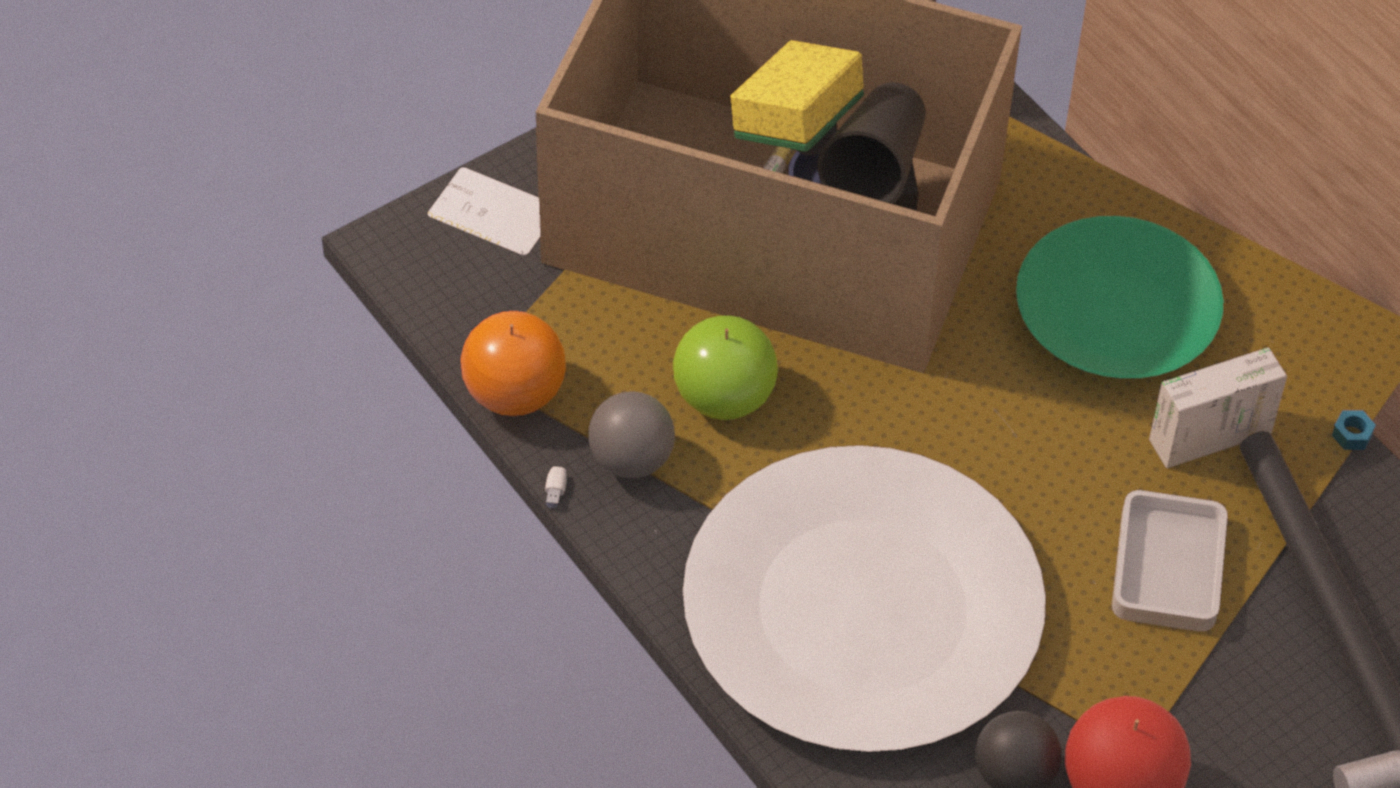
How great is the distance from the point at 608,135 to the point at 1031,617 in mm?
448

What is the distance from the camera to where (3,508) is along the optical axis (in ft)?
10.385

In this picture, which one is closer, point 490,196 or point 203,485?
point 490,196

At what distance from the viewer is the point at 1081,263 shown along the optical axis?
238.8cm

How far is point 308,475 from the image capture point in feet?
10.483

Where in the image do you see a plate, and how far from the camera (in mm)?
(864, 598), 2212 mm

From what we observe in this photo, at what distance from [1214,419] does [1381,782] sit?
0.294m

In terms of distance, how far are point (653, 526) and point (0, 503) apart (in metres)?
1.130

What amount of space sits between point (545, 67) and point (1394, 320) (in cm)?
137.9

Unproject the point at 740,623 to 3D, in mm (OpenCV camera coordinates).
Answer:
(28, 158, 2192)

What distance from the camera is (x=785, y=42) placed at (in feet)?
7.880

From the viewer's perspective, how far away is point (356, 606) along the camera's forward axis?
3104 mm

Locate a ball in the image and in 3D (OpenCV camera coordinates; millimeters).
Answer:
[1018,751], at (208, 234, 2088)

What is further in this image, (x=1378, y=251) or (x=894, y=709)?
(x=1378, y=251)

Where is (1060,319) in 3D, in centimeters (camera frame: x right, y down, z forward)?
(26.7, -5.5, 236.1)

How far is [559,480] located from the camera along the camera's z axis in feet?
7.423

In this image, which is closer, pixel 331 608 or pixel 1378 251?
pixel 1378 251

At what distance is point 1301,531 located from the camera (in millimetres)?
2227

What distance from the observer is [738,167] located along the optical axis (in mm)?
2225
